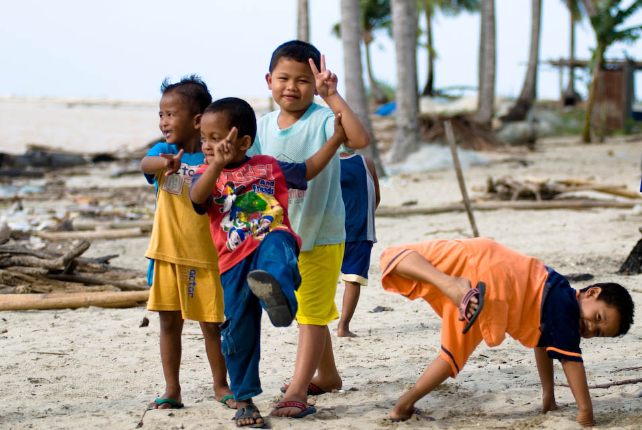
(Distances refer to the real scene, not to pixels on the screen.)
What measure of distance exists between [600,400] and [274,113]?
218cm

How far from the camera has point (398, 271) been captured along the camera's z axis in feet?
20.0

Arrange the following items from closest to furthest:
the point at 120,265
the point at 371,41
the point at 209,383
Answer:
the point at 209,383
the point at 120,265
the point at 371,41

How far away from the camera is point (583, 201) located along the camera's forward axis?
2072 centimetres

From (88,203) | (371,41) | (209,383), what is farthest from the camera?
(371,41)

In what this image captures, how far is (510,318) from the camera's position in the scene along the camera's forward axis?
5.97m

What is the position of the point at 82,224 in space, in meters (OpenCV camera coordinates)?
(-3.34, 0.13, 19.09)

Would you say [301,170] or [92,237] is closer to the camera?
[301,170]

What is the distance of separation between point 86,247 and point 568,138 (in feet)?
150

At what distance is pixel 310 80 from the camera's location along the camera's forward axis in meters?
6.55

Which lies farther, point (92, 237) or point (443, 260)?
point (92, 237)

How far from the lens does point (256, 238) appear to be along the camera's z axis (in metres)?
5.89

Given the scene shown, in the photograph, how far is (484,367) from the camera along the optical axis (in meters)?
8.18

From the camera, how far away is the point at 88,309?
11.3m

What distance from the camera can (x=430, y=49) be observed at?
241 feet

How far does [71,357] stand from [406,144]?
25.1 metres

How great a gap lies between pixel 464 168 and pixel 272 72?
26385 mm

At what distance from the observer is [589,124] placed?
46.7 meters

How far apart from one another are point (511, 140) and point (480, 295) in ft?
142

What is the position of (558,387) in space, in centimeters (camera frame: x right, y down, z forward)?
(129, 94, 744)

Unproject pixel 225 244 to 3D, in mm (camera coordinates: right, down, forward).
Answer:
(-419, 128, 5969)

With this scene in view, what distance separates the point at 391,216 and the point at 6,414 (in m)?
14.1

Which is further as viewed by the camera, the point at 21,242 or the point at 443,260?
the point at 21,242
